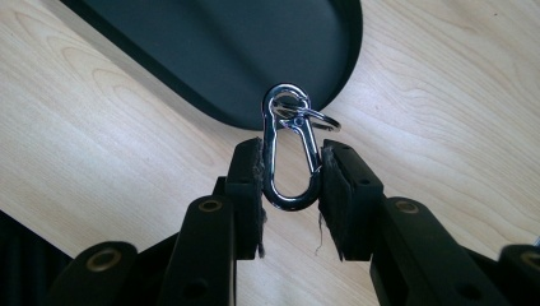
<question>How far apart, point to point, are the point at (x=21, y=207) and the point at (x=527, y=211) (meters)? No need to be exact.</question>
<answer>~0.44 m</answer>
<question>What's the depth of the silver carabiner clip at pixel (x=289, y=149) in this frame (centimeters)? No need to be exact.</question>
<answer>~24 cm</answer>
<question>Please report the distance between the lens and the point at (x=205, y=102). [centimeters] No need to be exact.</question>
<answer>~23 cm</answer>
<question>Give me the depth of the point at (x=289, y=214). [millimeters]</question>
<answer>~239 mm</answer>
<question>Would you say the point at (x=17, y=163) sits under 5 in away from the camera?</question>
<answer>Nope</answer>
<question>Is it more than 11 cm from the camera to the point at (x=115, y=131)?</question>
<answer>Yep</answer>
